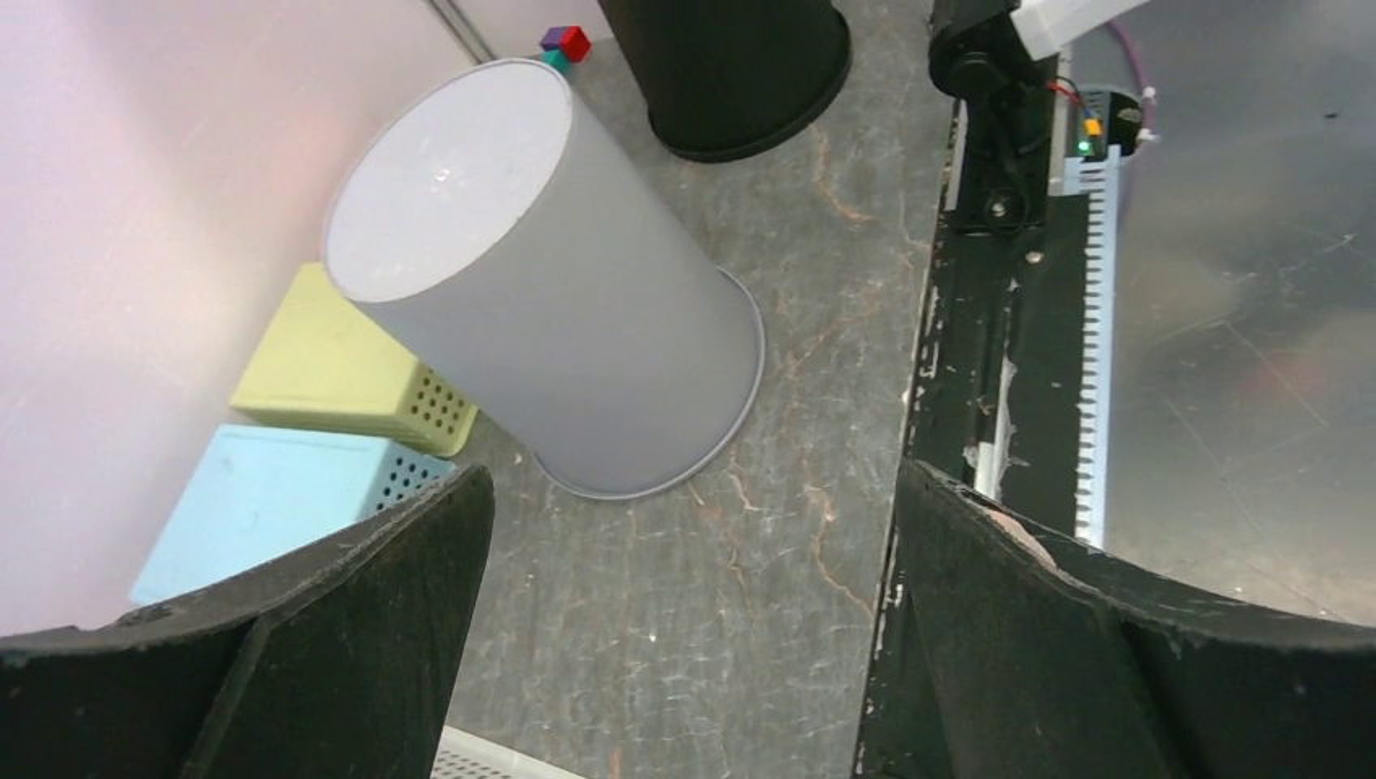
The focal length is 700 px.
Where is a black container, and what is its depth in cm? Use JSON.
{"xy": [737, 60], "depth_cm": 65.7}
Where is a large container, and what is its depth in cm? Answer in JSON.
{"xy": [513, 255], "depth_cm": 38.9}
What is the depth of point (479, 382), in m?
0.460
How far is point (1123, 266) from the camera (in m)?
0.511
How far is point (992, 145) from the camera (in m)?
0.571
